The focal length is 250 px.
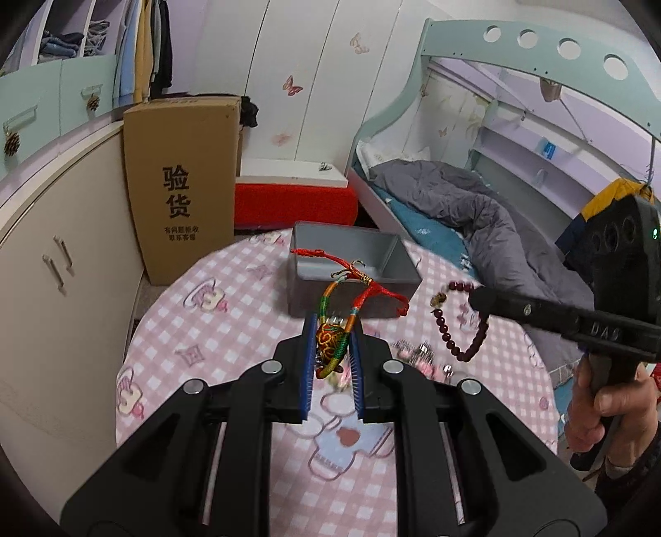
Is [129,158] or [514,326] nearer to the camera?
[514,326]

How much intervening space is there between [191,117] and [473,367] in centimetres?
95.9

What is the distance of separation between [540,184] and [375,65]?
1.42m

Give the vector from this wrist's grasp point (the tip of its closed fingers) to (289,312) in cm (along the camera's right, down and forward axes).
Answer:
(-4.8, 2.9, 15.0)

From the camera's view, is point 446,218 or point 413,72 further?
point 413,72

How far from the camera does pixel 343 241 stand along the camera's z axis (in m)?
0.34

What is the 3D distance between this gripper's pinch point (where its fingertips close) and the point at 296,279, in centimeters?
12.0

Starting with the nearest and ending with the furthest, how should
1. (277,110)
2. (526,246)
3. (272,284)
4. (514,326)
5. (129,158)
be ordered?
(272,284), (514,326), (129,158), (526,246), (277,110)

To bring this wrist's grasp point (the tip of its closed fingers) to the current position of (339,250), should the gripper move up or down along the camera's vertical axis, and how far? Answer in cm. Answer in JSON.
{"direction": "up", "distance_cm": 4.2}

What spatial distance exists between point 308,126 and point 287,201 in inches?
21.33

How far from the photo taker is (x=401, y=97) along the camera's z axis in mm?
1471

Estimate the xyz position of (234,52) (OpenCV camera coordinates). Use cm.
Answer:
(-55.0, -114.3, 101.5)

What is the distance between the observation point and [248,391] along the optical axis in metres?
0.06

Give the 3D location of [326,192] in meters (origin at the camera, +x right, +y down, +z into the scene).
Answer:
(-0.036, -0.361, 1.437)

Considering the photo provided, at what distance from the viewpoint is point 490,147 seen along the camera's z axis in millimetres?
1760

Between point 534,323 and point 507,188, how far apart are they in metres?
2.13

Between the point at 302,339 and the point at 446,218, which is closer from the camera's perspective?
the point at 302,339

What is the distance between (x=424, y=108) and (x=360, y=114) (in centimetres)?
52.1

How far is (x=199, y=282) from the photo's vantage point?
28.2 cm

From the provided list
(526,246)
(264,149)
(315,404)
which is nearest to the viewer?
(315,404)

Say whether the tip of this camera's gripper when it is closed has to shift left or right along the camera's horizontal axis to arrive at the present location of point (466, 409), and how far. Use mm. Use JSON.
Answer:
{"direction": "right", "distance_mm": 35}

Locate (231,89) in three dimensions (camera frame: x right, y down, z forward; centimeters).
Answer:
(-58.2, -96.3, 116.8)

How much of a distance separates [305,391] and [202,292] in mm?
250

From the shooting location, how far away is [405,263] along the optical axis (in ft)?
1.03

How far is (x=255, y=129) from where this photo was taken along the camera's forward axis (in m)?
1.39

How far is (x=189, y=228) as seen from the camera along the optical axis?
0.93m

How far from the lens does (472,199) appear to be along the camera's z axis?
112.1cm
